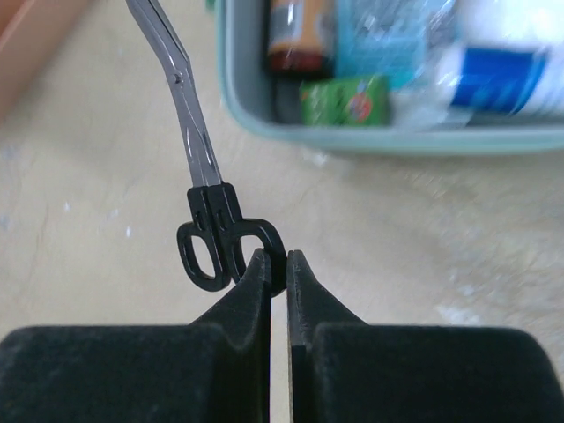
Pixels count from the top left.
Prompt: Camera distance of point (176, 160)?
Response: Somewhere near 32.0 cm.

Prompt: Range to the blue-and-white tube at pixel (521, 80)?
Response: Close to 17.3 cm.

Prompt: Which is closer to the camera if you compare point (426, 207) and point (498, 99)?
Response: Point (498, 99), I think.

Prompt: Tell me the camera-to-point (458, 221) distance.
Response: It's 26.1 cm away.

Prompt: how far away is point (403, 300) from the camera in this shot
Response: The camera is 27.6 cm from point (403, 300).

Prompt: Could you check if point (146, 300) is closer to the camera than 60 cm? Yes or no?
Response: Yes

